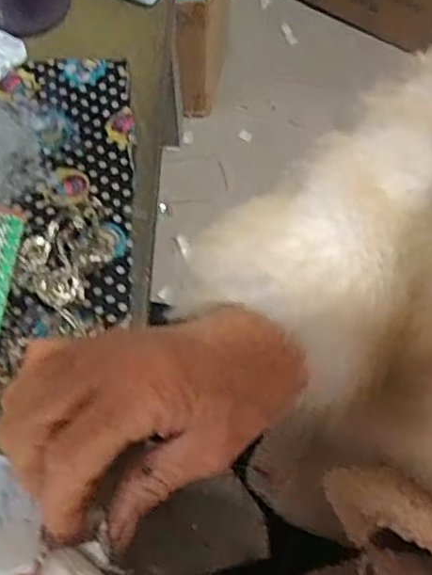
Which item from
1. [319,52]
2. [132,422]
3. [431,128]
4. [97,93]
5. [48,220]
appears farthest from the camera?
[319,52]

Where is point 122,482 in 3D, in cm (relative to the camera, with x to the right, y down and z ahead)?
(-3.8, 7.8, 24.5)

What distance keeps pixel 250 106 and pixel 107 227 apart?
0.962 m

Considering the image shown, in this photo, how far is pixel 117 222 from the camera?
403 millimetres

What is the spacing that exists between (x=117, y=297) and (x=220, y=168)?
34.65 inches

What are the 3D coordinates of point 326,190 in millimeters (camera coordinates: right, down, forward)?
(53, -47, 293)

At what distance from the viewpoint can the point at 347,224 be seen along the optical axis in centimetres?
27.7

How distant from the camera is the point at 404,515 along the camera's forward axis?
24.2 cm

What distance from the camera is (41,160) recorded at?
42.0 centimetres

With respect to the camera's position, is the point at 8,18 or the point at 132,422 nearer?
the point at 132,422

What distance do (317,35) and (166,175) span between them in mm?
515

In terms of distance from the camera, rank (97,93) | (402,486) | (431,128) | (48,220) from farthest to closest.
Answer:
1. (97,93)
2. (48,220)
3. (431,128)
4. (402,486)

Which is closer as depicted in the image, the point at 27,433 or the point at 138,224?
the point at 27,433

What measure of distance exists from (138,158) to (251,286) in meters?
0.192

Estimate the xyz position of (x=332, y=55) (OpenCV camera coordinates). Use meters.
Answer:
(0.266, -0.532, 1.367)

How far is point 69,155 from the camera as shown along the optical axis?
42.2 centimetres

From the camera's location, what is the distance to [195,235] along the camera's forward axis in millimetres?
1174

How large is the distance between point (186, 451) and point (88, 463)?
0.139 ft

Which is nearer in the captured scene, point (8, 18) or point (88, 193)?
point (88, 193)

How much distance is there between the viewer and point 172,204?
1.203m

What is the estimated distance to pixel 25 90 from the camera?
44.4cm

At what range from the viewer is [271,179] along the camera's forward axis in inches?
49.18

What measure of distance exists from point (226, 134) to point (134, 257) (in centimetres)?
92.0
